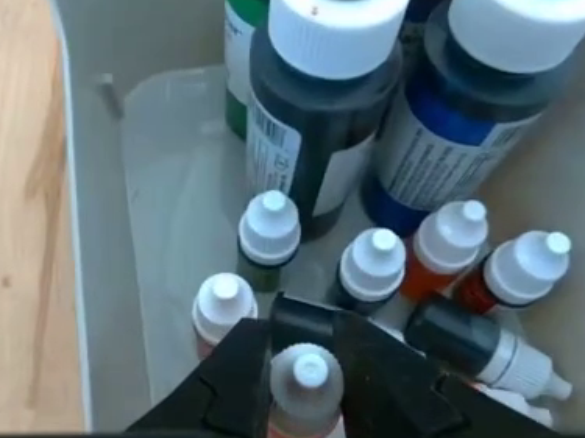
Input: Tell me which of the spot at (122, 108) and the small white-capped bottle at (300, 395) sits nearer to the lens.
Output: Pretty sure it's the small white-capped bottle at (300, 395).
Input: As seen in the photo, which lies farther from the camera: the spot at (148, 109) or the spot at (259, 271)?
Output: Probably the spot at (148, 109).
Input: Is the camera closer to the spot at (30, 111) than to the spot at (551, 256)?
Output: no
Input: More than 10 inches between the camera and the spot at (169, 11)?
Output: no
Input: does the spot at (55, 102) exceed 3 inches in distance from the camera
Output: yes
